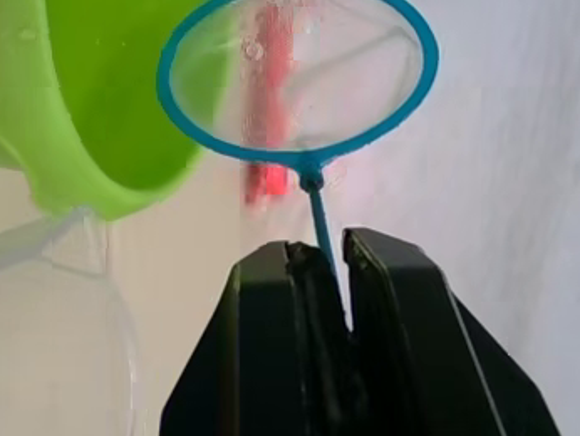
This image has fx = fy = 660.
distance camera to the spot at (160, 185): 19.7 cm
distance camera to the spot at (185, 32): 18.0 cm
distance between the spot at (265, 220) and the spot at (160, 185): 29.5 cm
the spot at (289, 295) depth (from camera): 7.2 cm
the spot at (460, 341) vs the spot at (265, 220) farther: the spot at (265, 220)
